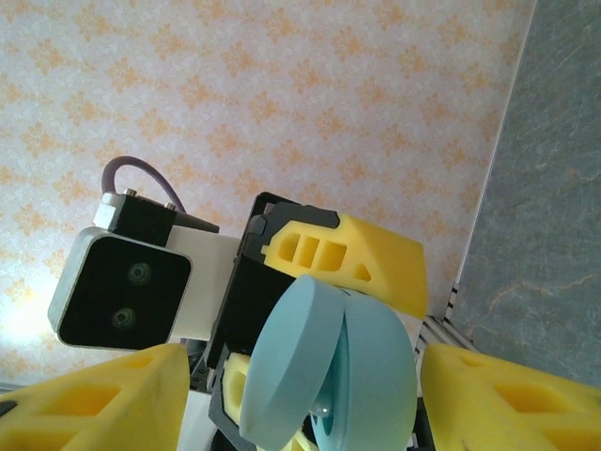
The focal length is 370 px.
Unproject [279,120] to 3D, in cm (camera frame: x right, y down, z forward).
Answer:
(-4.5, -18.5, 66.7)

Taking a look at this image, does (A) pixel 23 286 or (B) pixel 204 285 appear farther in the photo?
(A) pixel 23 286

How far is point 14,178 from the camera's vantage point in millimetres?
644

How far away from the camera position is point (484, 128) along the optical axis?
0.701 metres

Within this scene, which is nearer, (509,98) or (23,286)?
(509,98)

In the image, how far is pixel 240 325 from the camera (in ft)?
0.542

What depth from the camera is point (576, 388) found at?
0.067 m

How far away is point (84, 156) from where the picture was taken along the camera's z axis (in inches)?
25.50

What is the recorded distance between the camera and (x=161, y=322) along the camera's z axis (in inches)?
5.80

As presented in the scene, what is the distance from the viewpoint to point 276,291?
0.170 m

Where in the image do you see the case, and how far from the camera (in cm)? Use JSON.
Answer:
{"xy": [324, 366], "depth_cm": 7.7}

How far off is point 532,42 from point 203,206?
0.616m

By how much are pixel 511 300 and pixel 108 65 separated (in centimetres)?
74.6

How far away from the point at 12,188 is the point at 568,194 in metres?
0.869

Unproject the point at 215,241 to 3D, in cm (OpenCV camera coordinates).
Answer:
(-4.3, 0.9, 17.8)

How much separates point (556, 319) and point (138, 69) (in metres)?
0.730

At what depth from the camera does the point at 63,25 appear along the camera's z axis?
61.4 cm
